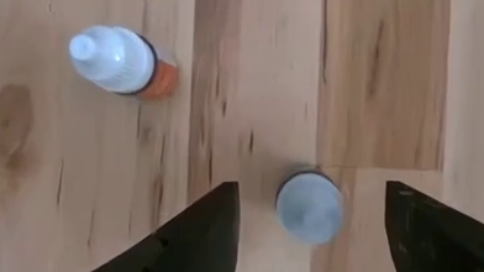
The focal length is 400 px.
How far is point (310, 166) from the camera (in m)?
0.139
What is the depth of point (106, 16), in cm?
14.1
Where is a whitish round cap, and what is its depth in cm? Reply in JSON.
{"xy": [308, 208], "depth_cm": 10.0}
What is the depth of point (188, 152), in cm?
14.0
